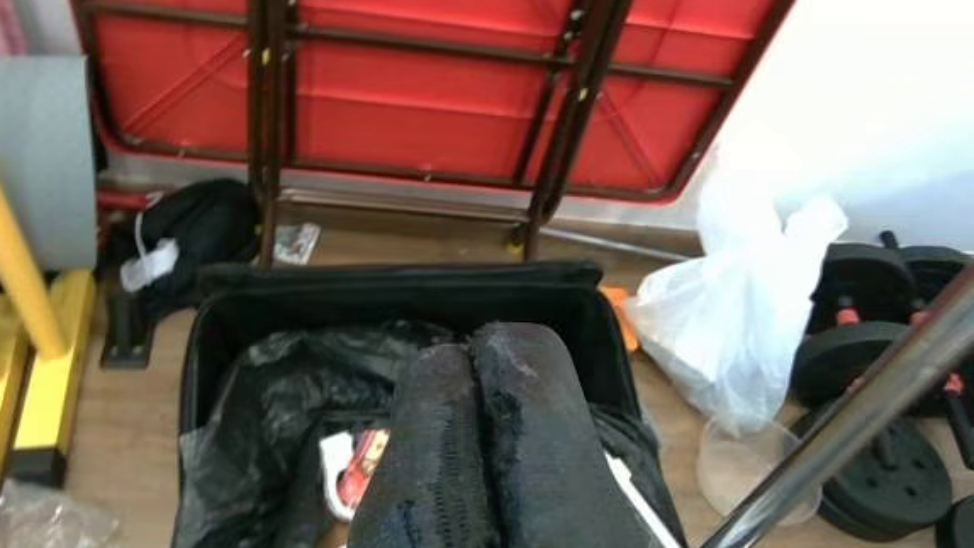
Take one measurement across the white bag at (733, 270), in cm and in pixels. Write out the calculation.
True size ≈ 33.2 cm
Endpoints: (687, 399), (763, 190)
Size in the image = √((763 - 687)² + (399 - 190)²) = 222 px
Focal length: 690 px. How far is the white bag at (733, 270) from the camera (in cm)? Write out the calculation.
Depth = focal length · true size / size in the image = 690 · 33.2 / 222 = 103.2 cm
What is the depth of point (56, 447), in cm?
82.4
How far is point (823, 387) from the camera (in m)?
1.027
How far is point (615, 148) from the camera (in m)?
0.989
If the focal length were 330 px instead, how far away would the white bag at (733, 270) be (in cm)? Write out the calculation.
Depth = focal length · true size / size in the image = 330 · 33.2 / 222 = 49.4 cm
